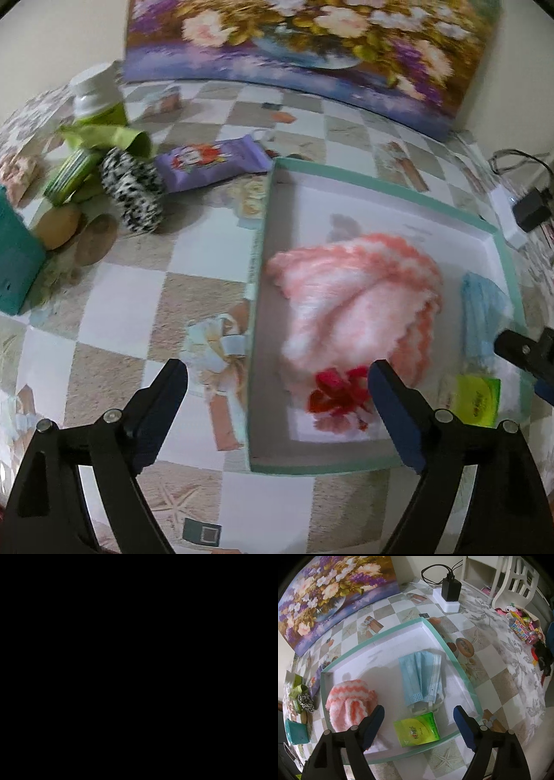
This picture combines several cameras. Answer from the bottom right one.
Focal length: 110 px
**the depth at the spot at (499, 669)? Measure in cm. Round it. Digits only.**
19

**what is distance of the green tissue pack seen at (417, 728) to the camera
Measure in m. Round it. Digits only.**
0.14

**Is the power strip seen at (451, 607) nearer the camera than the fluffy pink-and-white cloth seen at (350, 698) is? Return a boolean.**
false

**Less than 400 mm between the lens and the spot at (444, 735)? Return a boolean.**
true

